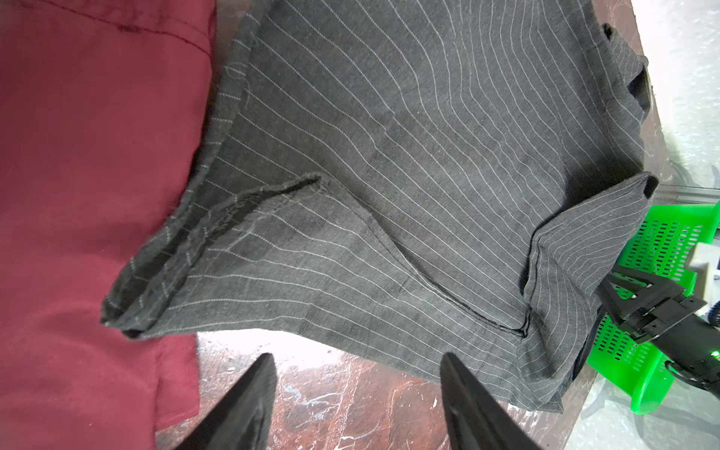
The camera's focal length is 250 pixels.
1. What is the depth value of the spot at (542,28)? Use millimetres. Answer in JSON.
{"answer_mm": 232}
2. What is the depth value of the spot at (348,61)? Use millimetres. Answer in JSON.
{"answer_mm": 140}
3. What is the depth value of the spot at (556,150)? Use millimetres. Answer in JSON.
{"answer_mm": 280}
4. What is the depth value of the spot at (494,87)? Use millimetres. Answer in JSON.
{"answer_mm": 229}
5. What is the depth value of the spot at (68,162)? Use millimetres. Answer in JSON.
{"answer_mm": 91}
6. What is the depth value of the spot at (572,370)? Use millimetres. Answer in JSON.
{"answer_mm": 453}
